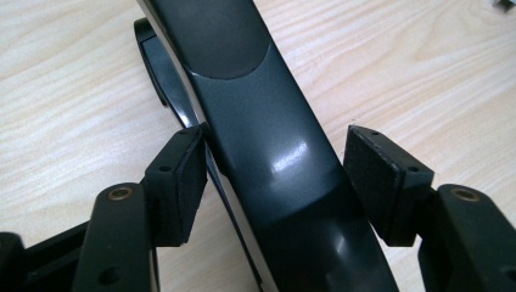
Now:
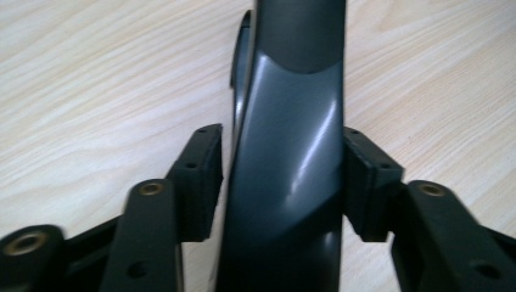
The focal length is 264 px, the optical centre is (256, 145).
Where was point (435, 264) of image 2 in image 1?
on the gripper
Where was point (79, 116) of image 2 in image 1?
[113, 130]
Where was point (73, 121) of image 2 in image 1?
[107, 135]
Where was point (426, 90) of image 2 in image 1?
[458, 126]
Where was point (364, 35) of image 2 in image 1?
[400, 64]
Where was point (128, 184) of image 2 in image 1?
hidden
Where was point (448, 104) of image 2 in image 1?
[478, 142]
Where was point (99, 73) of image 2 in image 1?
[133, 86]
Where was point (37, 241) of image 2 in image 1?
on the gripper
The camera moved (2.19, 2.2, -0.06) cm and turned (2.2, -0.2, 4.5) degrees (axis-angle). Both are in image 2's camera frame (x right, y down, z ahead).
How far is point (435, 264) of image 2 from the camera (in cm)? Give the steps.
Same point in image 1: it moves with the camera, so can't triangulate
Estimated depth ≈ 5.4 cm
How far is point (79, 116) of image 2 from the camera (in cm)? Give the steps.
Same point in image 1: (113, 130)
Lens distortion: small
Corrected for the turn = (113, 130) rotated by (-2.2, 0.2, -4.5) degrees = (114, 151)
Disparity in x = 114 - 79 = 35 px
Pixels from centre = 114 - 256 = -142 px
Depth = (focal length × move right - pixels from centre × move ahead) / disparity = (264 × 2.19 - (-142) × (-0.06)) / 35 = (578.16 - 8.52) / 35 = 569.64 / 35 = 16.3 cm
